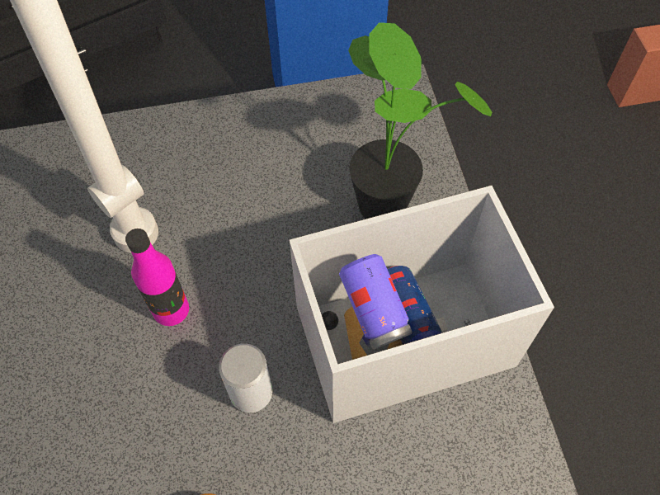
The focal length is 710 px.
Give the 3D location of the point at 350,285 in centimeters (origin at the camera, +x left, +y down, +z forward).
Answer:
(-2.8, 5.2, 97.6)

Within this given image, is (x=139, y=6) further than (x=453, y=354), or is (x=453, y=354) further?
(x=139, y=6)

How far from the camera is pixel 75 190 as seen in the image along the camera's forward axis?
1282mm

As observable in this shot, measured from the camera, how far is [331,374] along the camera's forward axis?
35.46 inches

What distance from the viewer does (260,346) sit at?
1130mm

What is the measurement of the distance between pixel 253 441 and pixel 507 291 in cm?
43.5

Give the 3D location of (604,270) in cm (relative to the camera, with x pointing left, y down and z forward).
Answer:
(-86.7, 7.2, 224.5)

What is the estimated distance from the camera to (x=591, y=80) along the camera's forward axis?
263.8cm

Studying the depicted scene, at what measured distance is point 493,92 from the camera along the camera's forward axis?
102.84 inches

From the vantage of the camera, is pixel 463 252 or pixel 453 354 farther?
pixel 463 252

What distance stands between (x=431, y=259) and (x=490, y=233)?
12.8cm

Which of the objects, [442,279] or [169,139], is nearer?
[442,279]

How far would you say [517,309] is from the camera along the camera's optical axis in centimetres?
101.8

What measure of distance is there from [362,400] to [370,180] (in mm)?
357

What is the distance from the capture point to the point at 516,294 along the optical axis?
1.01m

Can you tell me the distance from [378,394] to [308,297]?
0.635 ft

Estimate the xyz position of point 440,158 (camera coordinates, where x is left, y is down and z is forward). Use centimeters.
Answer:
(-20.3, -16.4, 131.0)

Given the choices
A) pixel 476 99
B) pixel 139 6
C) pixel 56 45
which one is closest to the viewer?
pixel 56 45

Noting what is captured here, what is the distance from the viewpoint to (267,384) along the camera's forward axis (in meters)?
1.03

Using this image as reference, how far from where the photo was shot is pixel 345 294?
1.16 meters

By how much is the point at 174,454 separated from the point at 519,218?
160.3 centimetres

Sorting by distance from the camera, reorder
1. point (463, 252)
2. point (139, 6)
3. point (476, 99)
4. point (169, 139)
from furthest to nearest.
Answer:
point (139, 6), point (169, 139), point (463, 252), point (476, 99)

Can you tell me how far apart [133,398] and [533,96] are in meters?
2.00
